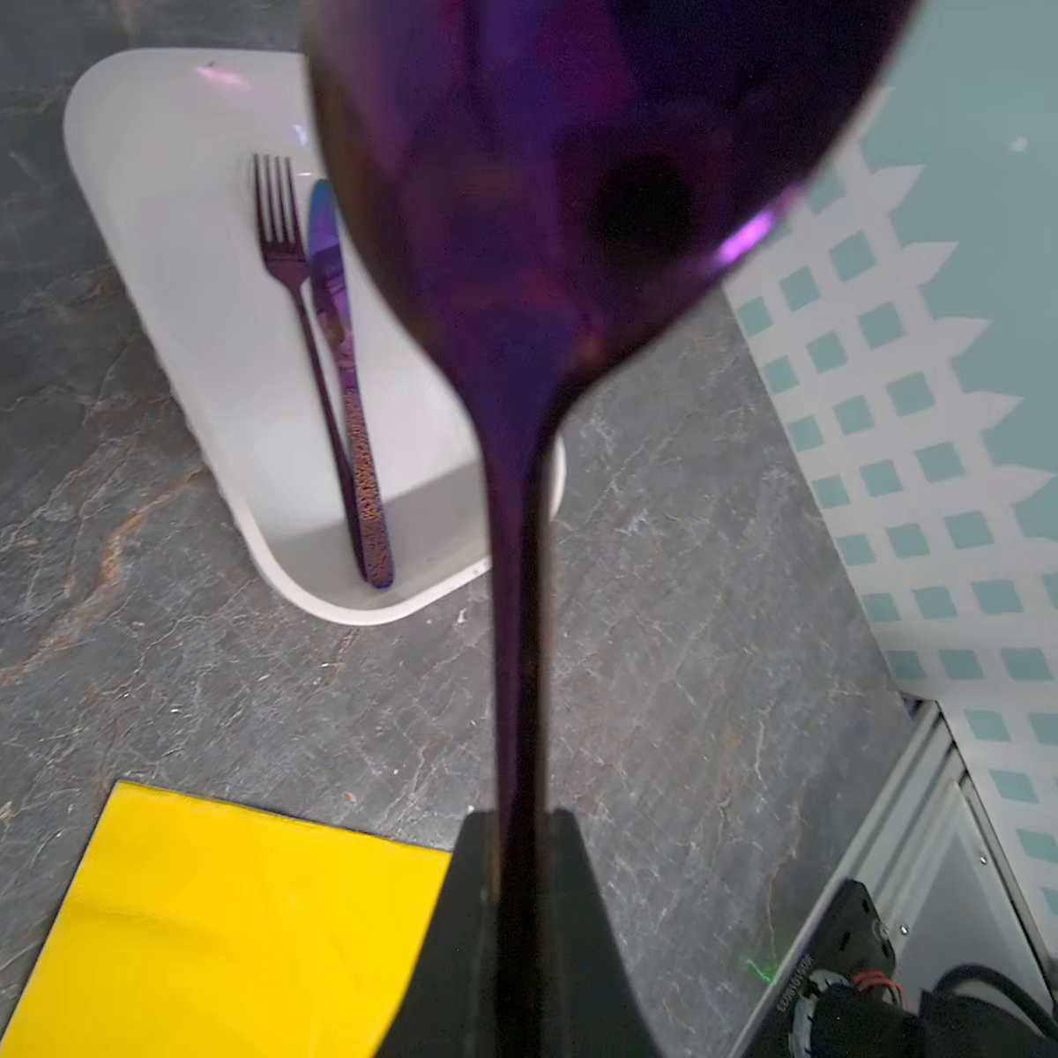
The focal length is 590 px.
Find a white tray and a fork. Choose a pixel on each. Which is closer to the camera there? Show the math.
White tray: pixel (169, 112), depth: about 26.3 cm
Fork: pixel (275, 192), depth: about 32.4 cm
Compare the depths: 26.3 < 32.4
Closer to the camera: white tray
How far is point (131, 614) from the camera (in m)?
0.254
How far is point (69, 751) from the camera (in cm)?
23.3
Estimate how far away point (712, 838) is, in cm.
39.8
